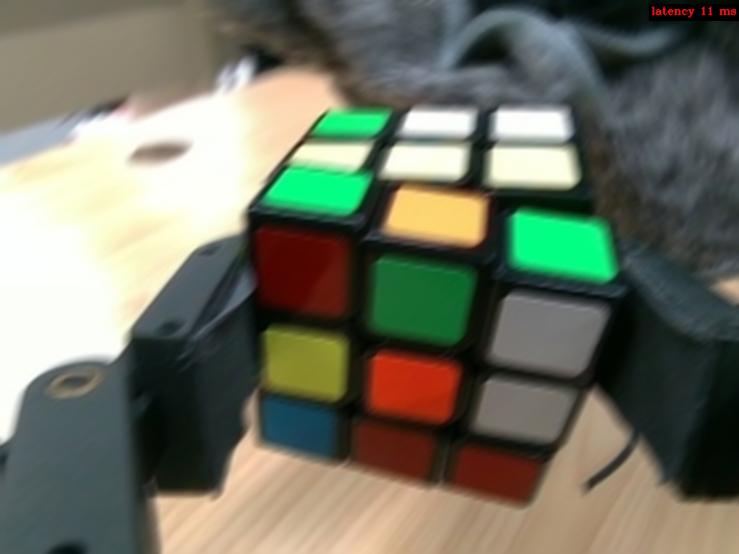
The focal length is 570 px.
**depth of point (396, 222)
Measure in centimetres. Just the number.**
8.5

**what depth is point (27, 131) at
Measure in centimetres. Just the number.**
148.2

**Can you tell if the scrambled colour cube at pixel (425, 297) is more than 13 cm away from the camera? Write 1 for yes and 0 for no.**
0

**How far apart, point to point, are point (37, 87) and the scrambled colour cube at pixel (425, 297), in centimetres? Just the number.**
171.7

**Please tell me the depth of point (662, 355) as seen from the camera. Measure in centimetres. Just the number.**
7.7

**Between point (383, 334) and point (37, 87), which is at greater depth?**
point (37, 87)

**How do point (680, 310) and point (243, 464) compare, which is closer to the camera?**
point (680, 310)

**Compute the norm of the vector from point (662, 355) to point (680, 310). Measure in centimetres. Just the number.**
0.7

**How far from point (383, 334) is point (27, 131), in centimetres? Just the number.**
171.2

